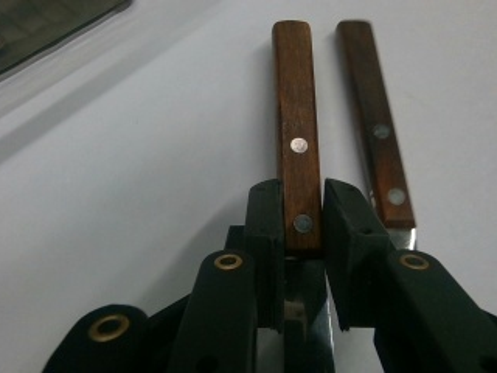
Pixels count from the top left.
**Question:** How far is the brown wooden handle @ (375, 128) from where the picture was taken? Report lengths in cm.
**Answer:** 12.7

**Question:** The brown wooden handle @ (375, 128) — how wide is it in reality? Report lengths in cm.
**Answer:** 1.3

